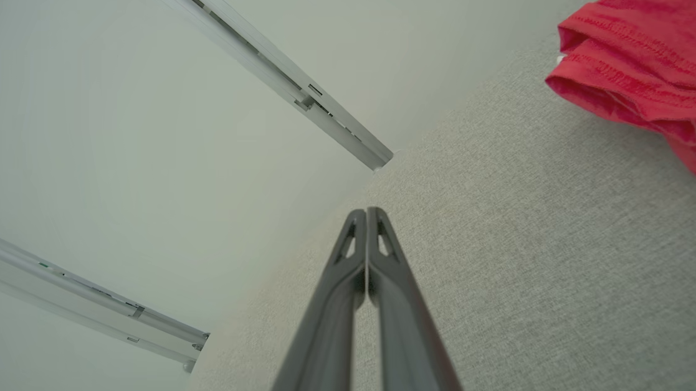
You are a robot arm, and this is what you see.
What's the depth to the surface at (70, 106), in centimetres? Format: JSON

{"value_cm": 75.3}

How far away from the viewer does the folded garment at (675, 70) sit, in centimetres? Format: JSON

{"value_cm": 13.8}

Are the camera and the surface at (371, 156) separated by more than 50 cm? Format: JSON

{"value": true}

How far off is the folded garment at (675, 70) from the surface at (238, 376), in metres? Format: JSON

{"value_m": 0.512}

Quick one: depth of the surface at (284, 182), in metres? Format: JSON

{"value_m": 0.853}

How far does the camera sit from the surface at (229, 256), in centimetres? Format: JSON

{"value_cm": 101.8}

